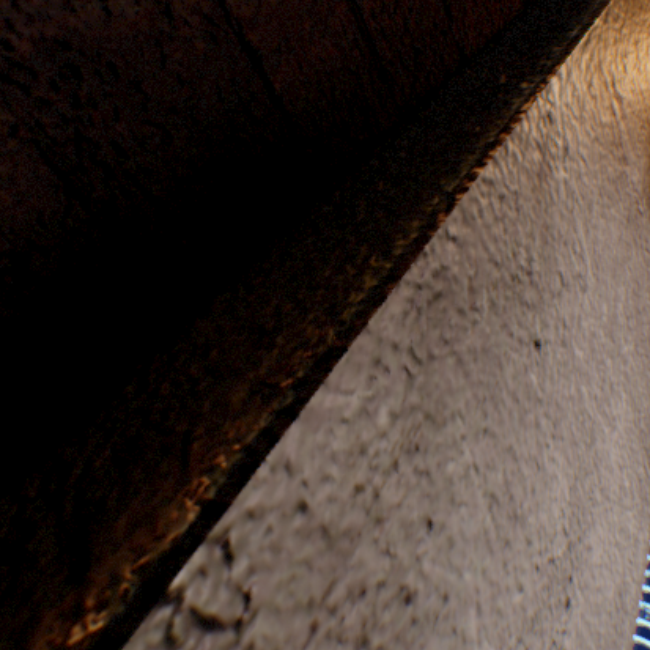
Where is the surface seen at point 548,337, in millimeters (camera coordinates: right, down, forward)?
(462, 21, 1035)

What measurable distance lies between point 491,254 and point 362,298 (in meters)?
0.31

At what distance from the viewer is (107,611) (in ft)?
1.52

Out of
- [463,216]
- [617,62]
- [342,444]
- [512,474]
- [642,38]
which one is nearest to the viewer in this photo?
[342,444]

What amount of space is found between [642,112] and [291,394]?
1.71 m

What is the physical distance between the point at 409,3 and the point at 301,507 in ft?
4.25

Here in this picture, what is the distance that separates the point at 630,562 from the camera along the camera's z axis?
153 cm

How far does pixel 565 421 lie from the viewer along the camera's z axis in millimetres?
1120

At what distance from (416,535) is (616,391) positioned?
0.97 metres

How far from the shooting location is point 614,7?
1337 millimetres

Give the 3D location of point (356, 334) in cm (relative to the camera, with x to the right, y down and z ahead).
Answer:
(4, 1, 61)

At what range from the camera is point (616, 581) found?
1424 millimetres

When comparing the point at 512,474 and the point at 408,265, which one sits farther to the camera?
the point at 512,474

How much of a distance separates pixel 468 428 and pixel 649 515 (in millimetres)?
1298

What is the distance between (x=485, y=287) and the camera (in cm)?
83

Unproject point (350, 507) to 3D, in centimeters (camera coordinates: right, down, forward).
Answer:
(3, 20, 61)

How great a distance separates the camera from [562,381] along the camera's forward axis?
110 cm

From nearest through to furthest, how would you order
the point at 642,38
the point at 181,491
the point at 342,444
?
the point at 181,491, the point at 342,444, the point at 642,38

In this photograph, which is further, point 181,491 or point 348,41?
point 348,41

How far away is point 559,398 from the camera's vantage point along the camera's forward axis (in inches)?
42.9

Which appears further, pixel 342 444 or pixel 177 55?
pixel 177 55

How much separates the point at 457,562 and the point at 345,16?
1116mm

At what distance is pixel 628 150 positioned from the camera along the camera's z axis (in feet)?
4.82
